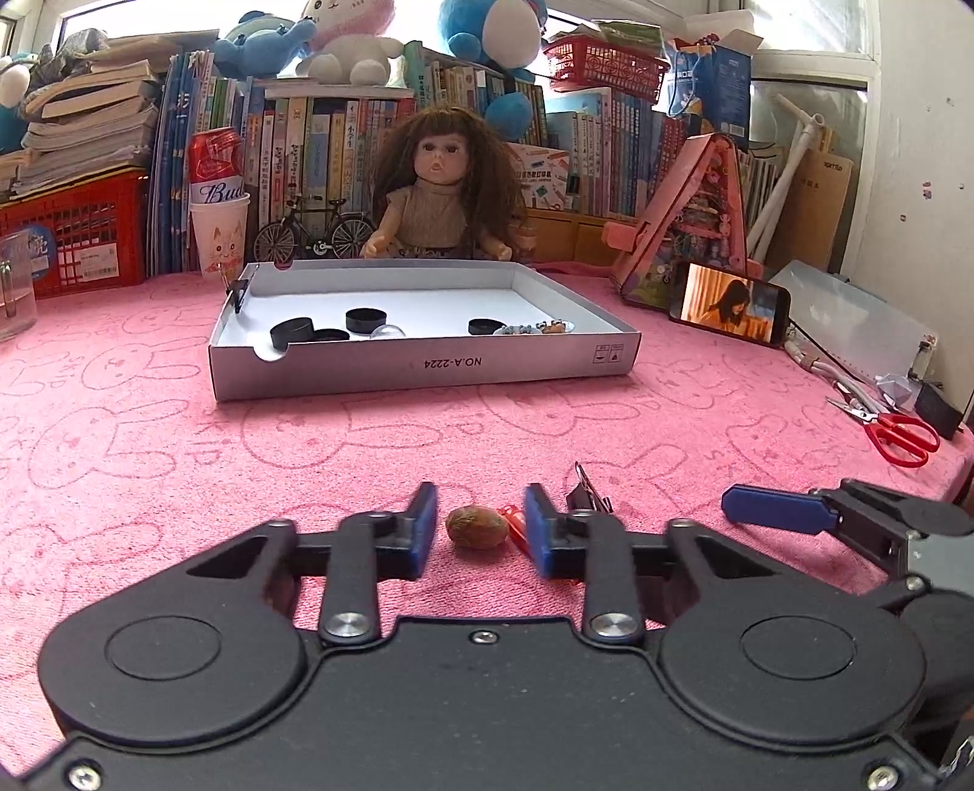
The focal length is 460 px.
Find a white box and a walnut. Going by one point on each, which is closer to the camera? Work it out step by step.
White box: at (427, 365), depth ≈ 28.0 cm
Walnut: at (478, 528), depth ≈ 16.9 cm
Depths: 16.9 < 28.0
Answer: walnut
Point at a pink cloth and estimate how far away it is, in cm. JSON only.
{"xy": [183, 426], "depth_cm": 21.3}
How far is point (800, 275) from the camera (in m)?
0.632
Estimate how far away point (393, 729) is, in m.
0.040
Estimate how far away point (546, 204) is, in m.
0.662
